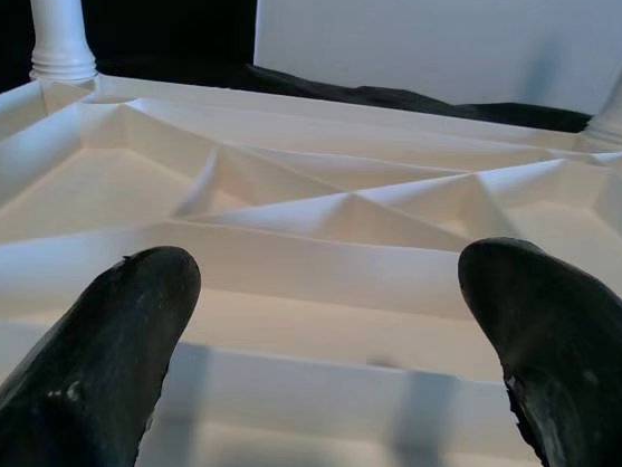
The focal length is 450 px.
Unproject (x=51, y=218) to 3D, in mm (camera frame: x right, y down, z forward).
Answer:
(-140, -8, 238)

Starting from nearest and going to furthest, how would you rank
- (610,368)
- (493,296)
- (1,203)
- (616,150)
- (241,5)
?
(610,368)
(493,296)
(1,203)
(616,150)
(241,5)

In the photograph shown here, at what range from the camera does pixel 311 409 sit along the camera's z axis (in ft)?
0.47

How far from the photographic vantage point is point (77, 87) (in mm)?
375

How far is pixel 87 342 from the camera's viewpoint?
0.209ft

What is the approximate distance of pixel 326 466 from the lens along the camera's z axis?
0.462ft

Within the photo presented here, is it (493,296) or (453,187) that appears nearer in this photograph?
(493,296)

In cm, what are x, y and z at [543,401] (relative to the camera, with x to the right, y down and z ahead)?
(3.8, 2.7, 7.6)

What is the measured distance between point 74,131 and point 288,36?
39.1 cm

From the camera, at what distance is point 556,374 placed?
72 millimetres

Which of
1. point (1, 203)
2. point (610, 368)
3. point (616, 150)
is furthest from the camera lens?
point (616, 150)

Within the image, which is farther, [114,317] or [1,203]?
[1,203]

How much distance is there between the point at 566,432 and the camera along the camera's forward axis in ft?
0.23

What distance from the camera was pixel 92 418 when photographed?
6.0 centimetres

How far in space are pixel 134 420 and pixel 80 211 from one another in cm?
20.5

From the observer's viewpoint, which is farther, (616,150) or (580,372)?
(616,150)

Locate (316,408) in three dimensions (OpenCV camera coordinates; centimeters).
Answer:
(0.2, 5.4, 14.1)

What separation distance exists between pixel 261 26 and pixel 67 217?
48.4 cm

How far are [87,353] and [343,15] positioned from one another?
627 millimetres

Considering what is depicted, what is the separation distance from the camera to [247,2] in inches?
24.23

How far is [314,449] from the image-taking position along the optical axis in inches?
5.70

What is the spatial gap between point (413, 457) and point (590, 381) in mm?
92

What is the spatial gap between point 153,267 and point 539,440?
7.4 centimetres
